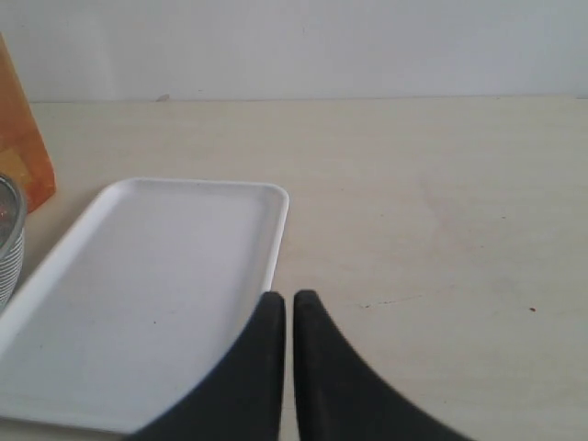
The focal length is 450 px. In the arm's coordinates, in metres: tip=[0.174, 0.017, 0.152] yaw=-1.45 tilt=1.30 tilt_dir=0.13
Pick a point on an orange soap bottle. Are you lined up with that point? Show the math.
Orange soap bottle: pixel (25, 163)
Where the gripper would land if it went straight down: below the picture
Offset right in the picture ≈ -0.257 m
Offset up in the picture ≈ 0.297 m
Picture right, in the arm's axes = (cos(yaw), sin(yaw)) = (cos(-1.45), sin(-1.45)) = (0.121, -0.993)
Picture up, in the arm's axes = (-sin(yaw), cos(yaw)) = (0.993, 0.121)
Move = offset right * picture right + offset up * picture up = -0.257 * (0.121, -0.993) + 0.297 * (0.993, 0.121) = (0.264, 0.291) m
New position = tip + move = (0.174, 0.017) + (0.264, 0.291) = (0.438, 0.308) m
Distance to move = sqrt(0.264^2 + 0.291^2) = 0.393 m
Lined up (within 0.02 m)? 0.393 >= 0.02, so no
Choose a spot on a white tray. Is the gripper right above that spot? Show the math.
White tray: pixel (145, 293)
Where the gripper would land if it went straight down: below the picture
Offset right in the picture ≈ -0.124 m
Offset up in the picture ≈ 0.179 m
Picture right, in the arm's axes = (cos(yaw), sin(yaw)) = (cos(-1.45), sin(-1.45)) = (0.121, -0.993)
Picture up, in the arm's axes = (-sin(yaw), cos(yaw)) = (0.993, 0.121)
Move = offset right * picture right + offset up * picture up = -0.124 * (0.121, -0.993) + 0.179 * (0.993, 0.121) = (0.163, 0.145) m
New position = tip + move = (0.174, 0.017) + (0.163, 0.145) = (0.337, 0.162) m
Distance to move = sqrt(0.163^2 + 0.145^2) = 0.218 m
Lined up (within 0.02 m)? 0.218 >= 0.02, so no
